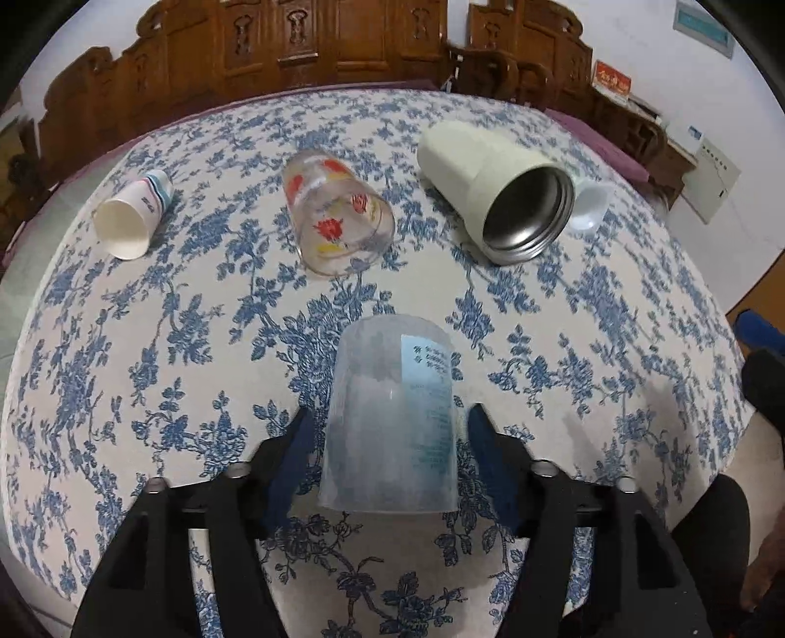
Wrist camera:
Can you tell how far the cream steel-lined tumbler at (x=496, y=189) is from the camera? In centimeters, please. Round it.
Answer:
16
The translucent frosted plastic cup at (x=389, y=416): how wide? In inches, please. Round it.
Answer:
2
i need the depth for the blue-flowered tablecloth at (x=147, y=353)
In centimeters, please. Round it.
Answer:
16
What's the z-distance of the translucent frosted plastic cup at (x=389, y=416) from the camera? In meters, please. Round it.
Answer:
0.10
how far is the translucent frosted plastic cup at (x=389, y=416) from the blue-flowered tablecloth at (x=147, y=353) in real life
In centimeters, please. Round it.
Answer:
18
